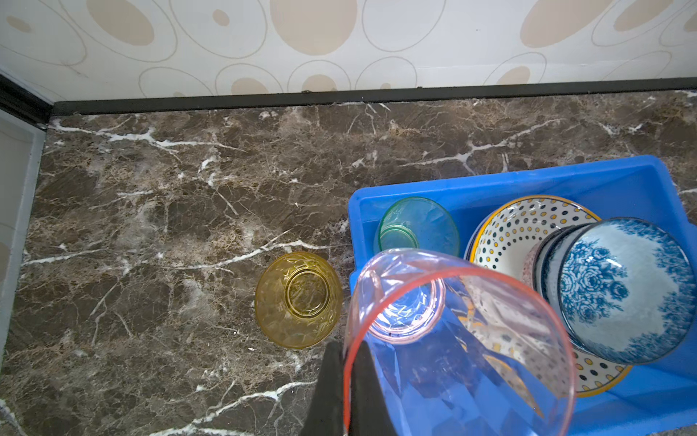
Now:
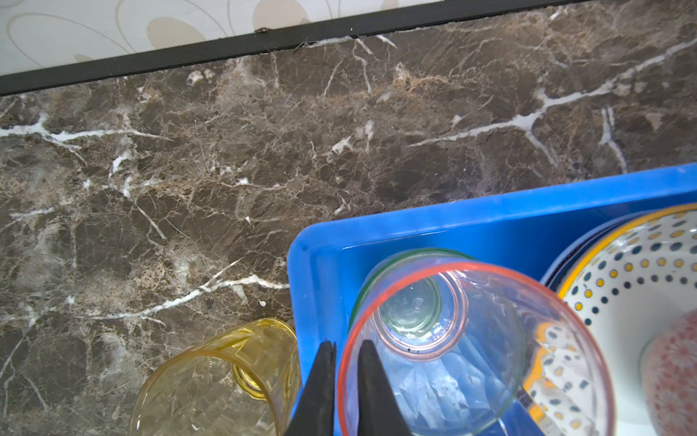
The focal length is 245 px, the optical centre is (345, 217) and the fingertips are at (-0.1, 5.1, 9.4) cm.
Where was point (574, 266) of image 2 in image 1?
[482, 226]
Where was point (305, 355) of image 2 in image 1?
[358, 257]
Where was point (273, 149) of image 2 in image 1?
[314, 162]
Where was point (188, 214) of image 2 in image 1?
[255, 199]
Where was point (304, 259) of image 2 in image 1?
[357, 204]
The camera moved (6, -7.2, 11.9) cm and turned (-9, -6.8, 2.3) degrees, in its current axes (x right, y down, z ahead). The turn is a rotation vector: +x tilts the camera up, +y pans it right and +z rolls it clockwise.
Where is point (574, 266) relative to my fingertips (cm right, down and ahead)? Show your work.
Same point in image 1: (482, 226)
Lens distortion: small
Corrected for the turn = (482, 226) rotated by (9, 6.8, -2.3) degrees = (524, 180)
Disparity in y = 180 - 266 = -86 px
Pixels from centre = 180 - 217 = -37 px
Depth = (focal length · move down - pixels from centre · move ahead) / disparity = (245 · (-7.2) - (-37) · 11.9) / (-86) = (-1764 - (-440.3)) / (-86) = -1323.7 / (-86) = 15.4 cm
Right of the camera ≈ 14.5 cm
Down from the camera ≈ 2.9 cm
From the fingertips = (right, down, depth) - fingertips = (14.5, 2.9, 15.4) - (-0.1, 5.1, 9.4) = (14.6, -2.2, 6.0) cm
Would the fingertips close on that exact spot? no
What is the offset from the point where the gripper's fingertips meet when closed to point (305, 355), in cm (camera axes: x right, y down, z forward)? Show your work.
Same point in image 1: (358, 257)
Lens distortion: small
Corrected for the turn = (358, 257) rotated by (9, 6.8, -2.3) degrees = (388, 217)
Disparity in y = 217 - 355 = -138 px
Pixels from centre = 217 - 217 = 0 px
Depth = (focal length · move down - pixels from centre · move ahead) / disparity = (245 · (-7.2) - 0 · 11.9) / (-138) = (-1764 - 0) / (-138) = -1764 / (-138) = 12.8 cm
Right of the camera ≈ -2.1 cm
Down from the camera ≈ 6.7 cm
From the fingertips = (right, down, depth) - fingertips = (-2.1, 6.7, 12.8) - (-0.1, 5.1, 9.4) = (-2.0, 1.6, 3.4) cm
Would the fingertips close on that exact spot? no
